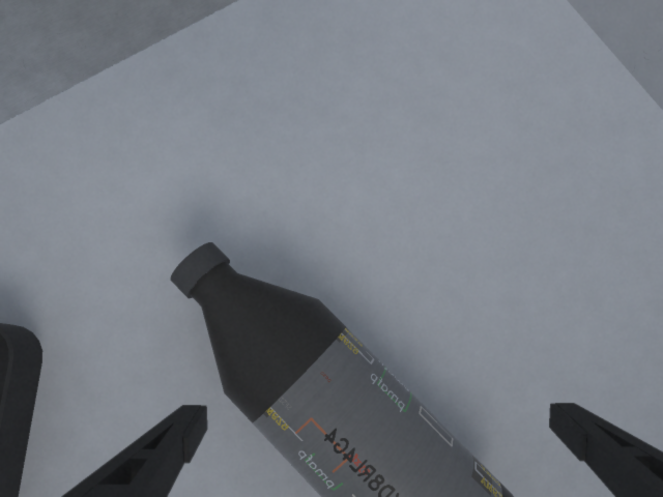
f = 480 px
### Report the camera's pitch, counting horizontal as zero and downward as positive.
76 degrees.

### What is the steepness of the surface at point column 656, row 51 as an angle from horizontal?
90 degrees.

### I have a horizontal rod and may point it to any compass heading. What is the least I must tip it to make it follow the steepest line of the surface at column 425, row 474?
14 degrees.

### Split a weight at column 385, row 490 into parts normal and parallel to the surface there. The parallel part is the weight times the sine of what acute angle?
14 degrees.

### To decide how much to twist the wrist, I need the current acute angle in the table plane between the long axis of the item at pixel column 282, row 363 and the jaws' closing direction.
45 degrees.

